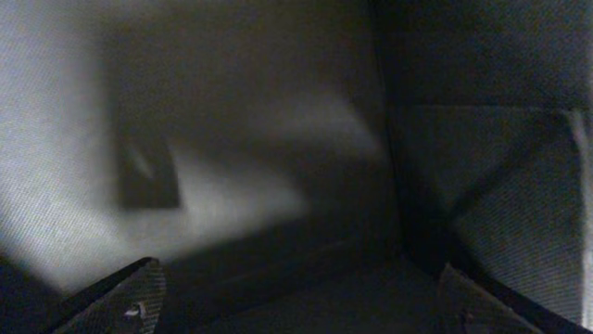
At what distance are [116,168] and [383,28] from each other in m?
0.120

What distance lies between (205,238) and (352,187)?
0.226 feet

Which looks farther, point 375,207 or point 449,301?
point 375,207

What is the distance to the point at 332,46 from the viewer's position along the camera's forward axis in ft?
0.406

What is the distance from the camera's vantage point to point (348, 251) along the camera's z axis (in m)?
0.146

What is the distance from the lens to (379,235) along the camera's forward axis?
148 millimetres

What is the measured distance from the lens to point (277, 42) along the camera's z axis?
11.8cm

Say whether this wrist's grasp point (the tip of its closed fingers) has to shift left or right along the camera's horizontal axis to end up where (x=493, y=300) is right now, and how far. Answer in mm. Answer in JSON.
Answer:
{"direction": "right", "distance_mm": 47}

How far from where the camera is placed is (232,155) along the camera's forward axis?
0.123 m

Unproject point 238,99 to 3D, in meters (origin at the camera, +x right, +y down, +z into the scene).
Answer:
(-0.024, -0.027, 0.119)

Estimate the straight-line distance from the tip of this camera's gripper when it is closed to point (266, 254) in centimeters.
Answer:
4.4

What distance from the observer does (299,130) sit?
0.128 metres

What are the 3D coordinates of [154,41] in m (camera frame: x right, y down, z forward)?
(-0.052, -0.046, 0.108)

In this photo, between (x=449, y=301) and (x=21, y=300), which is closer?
(x=449, y=301)

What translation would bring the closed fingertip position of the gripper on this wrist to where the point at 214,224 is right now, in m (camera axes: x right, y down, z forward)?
(-0.035, -0.009, 0.032)

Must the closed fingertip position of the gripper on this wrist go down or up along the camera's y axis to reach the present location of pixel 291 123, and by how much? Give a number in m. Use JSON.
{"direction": "up", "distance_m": 0.052}

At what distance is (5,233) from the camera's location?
0.110m

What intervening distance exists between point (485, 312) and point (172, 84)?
0.121m

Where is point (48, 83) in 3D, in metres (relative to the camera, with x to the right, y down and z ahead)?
(-0.087, -0.029, 0.103)

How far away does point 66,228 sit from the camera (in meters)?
0.114

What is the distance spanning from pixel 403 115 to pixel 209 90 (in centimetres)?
8.0

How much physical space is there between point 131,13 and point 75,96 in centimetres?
3.5

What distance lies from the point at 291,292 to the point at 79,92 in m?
0.120

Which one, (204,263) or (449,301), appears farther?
(204,263)

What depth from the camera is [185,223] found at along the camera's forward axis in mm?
125
